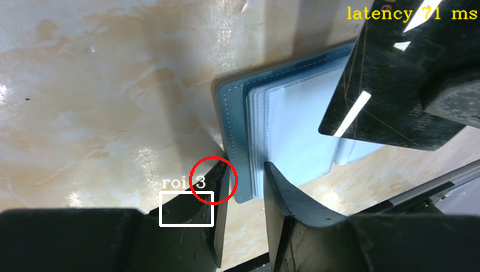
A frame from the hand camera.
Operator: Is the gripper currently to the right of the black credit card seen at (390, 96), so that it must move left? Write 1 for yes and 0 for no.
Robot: 0
